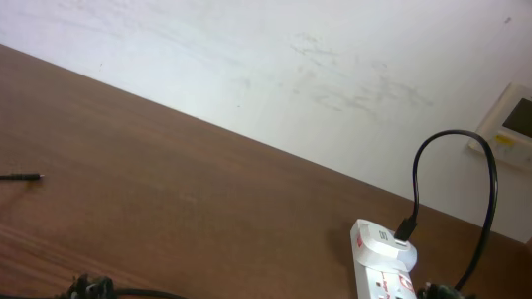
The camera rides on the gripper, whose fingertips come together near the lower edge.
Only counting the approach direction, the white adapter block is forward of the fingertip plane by 18.1 centimeters.
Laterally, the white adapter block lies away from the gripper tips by 11.8 centimeters right.
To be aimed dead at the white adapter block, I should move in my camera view down.
